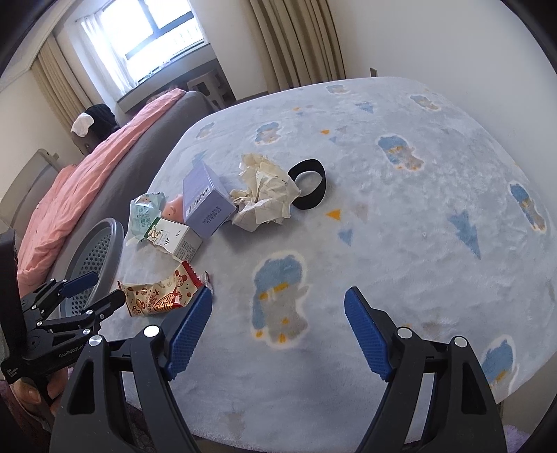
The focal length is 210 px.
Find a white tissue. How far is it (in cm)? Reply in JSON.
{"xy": [269, 195], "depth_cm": 20.5}
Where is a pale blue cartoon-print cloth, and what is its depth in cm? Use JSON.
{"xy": [428, 217], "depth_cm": 17.8}
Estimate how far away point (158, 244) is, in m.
0.230
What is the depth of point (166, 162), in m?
0.438
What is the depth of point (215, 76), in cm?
169.8
